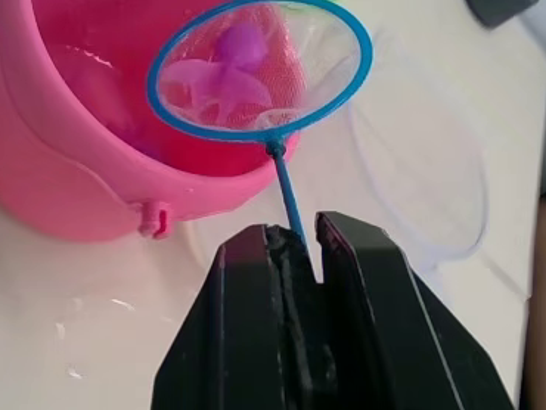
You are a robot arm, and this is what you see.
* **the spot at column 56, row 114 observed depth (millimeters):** 170
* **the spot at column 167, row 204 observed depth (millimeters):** 190
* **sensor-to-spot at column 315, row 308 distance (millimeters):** 72
